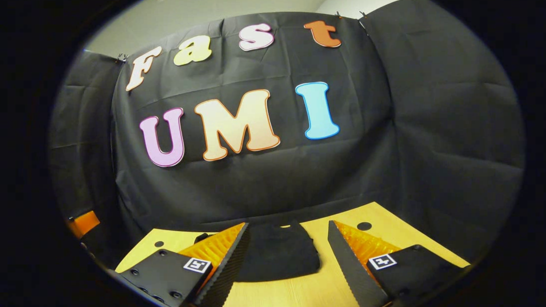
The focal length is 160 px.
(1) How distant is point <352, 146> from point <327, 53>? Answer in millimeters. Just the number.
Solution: 602
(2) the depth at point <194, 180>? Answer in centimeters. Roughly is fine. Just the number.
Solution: 72
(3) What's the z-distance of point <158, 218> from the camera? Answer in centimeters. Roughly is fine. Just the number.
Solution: 71
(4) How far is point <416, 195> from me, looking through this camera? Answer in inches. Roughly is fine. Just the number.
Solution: 26
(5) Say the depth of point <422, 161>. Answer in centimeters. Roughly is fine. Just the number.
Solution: 59
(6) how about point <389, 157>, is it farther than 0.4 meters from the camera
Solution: Yes.
